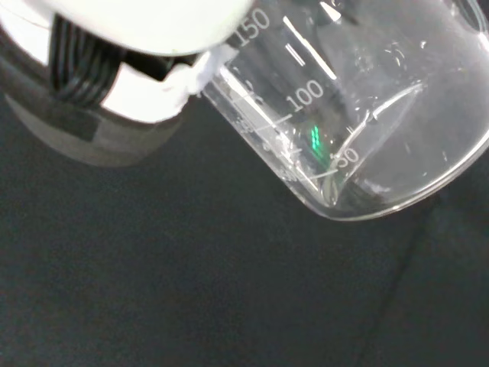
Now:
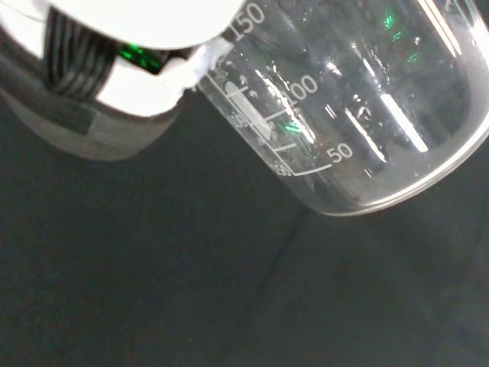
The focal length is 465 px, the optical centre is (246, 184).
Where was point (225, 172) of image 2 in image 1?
[295, 213]
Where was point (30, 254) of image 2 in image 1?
[100, 304]
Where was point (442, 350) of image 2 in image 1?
out of view
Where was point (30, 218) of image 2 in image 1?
[99, 267]
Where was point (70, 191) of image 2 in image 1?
[136, 240]
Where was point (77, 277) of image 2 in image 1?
[147, 329]
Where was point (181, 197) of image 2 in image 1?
[249, 241]
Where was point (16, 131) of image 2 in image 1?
[84, 187]
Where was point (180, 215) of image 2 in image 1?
[251, 261]
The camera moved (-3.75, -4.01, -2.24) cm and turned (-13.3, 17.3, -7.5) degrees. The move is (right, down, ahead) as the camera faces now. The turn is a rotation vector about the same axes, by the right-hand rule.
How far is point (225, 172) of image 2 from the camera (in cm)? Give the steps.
In image 1: (295, 213)
Lens distortion: small
With the camera's turn undone = (295, 213) rotated by (13.3, -17.3, 7.5) degrees = (156, 100)
Parallax in y = 100 - 172 = -72 px
Pixels from centre = 100 - 184 = -84 px
Depth = (focal length * move down - pixels from centre * move ahead) / parallax = (465 * (-4.01) - (-84) * (-2.24)) / (-72) = (-1864.65 - 188.16) / (-72) = -2052.81 / (-72) = 28.5 cm
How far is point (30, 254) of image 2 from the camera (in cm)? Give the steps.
In image 1: (100, 304)
Lens distortion: small
With the camera's turn undone = (100, 304) rotated by (13.3, -17.3, 7.5) degrees = (-79, 171)
Parallax in x = -79 - 30 = -109 px
Pixels from centre = -79 - 246 = -325 px
Depth = (focal length * move right - pixels from centre * move ahead) / parallax = (465 * (-3.75) - (-325) * (-2.24)) / (-109) = (-1743.75 - 728) / (-109) = -2471.75 / (-109) = 22.7 cm
